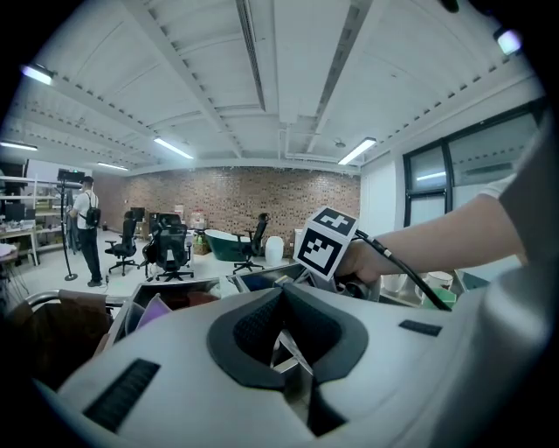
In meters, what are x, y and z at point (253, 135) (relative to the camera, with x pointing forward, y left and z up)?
(2.556, 0.592, 1.884)

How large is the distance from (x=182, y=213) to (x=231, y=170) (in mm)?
1905

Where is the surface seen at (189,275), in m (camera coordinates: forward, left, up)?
(2.091, 1.695, -0.996)

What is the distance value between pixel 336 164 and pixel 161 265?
171.44 inches

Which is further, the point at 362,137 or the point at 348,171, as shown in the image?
the point at 348,171

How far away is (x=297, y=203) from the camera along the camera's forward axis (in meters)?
3.516

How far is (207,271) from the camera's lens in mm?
2363

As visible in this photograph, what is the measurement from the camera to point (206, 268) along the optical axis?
250.9cm

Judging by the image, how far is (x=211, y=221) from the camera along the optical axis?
3472mm

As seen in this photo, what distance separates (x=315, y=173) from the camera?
3472mm

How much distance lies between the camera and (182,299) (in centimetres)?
22.2

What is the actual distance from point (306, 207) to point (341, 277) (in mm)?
3409

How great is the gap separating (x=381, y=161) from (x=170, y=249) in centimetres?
445.9

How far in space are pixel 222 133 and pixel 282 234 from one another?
2732mm

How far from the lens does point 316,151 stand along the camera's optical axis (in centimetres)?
318.9

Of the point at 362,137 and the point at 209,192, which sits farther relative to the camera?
the point at 209,192

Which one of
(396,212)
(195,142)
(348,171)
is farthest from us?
(348,171)

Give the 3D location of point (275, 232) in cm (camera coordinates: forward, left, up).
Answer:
(355.2, 14.6, -28.3)

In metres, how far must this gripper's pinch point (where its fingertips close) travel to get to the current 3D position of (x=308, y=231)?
0.090

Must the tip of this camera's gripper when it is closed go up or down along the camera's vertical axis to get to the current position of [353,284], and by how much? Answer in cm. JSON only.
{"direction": "down", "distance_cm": 5.1}

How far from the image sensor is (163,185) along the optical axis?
3.357 meters

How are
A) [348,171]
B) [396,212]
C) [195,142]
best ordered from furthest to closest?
[348,171] > [195,142] > [396,212]

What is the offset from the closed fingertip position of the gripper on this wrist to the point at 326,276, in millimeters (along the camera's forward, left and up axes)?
(65, -56, -25)

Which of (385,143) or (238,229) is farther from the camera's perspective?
(238,229)

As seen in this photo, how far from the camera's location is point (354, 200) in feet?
11.633

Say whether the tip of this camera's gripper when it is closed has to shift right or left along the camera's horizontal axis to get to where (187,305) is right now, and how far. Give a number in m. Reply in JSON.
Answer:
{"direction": "left", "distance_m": 0.212}

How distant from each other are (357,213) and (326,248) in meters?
4.051
